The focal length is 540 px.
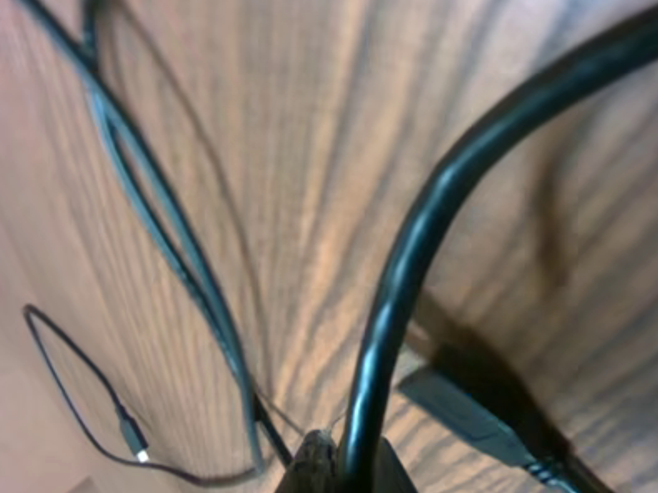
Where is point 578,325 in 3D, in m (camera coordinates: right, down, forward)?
(0.043, 0.014, 0.089)

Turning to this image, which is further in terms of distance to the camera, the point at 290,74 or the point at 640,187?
the point at 290,74

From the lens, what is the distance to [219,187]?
142mm

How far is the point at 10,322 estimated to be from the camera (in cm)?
48.3

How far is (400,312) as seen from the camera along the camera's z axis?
0.089 meters

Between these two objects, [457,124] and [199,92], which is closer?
[457,124]

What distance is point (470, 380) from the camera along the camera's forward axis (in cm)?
11.2

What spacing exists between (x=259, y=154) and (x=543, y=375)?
7.6cm

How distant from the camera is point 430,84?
0.278 feet

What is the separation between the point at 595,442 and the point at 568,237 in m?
0.046

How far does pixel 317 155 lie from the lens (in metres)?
0.111

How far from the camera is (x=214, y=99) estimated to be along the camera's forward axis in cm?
12.4

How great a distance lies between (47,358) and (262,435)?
0.322 metres

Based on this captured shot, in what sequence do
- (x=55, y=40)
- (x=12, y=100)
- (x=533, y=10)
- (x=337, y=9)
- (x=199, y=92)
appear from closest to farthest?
(x=533, y=10) < (x=337, y=9) < (x=199, y=92) < (x=55, y=40) < (x=12, y=100)

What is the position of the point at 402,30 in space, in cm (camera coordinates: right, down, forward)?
(1.1, -3.3, 8.4)

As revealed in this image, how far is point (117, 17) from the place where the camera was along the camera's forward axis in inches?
5.21

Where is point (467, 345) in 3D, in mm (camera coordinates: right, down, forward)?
(29, 21, 110)

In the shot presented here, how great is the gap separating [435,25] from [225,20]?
47 millimetres

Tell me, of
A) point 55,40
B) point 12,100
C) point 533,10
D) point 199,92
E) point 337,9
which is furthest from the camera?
point 12,100

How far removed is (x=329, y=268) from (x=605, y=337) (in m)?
0.063

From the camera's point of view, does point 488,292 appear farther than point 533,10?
Yes

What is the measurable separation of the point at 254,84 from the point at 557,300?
0.237ft

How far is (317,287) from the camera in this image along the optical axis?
5.36 inches
